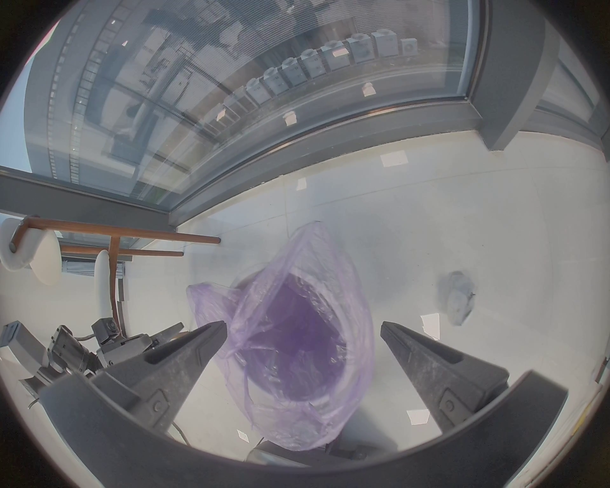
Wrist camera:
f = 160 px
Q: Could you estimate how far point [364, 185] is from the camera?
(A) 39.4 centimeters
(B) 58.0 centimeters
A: A
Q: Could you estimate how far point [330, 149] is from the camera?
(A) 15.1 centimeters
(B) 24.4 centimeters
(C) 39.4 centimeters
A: C
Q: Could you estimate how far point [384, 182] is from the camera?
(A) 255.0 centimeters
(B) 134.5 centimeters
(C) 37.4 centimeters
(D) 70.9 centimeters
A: C
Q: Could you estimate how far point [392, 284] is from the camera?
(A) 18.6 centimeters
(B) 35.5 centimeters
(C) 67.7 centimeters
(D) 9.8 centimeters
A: B
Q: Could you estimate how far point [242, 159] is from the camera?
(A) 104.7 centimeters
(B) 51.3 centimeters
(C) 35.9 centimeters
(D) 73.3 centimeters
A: B
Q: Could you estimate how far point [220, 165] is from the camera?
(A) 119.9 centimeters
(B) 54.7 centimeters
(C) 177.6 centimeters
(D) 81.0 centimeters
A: B
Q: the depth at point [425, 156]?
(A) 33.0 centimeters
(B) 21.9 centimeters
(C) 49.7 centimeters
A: A
